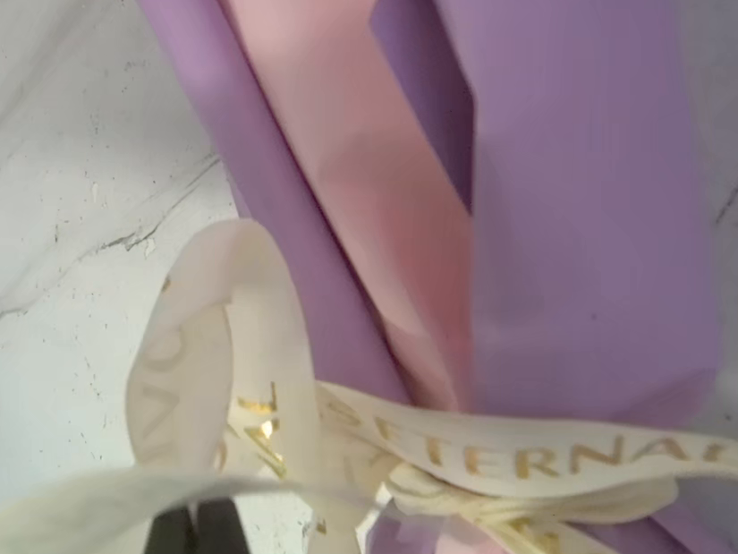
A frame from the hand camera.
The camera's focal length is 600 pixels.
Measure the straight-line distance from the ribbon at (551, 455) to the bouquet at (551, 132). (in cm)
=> The distance is about 5.9 cm.
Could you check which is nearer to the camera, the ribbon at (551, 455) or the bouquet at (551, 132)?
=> The bouquet is closer.
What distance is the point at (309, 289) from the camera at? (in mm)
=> Depth: 142 mm.
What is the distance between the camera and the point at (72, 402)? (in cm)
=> Its depth is about 33.8 cm.
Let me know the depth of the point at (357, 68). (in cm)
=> Roughly 13.2 cm.
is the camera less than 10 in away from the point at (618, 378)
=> yes
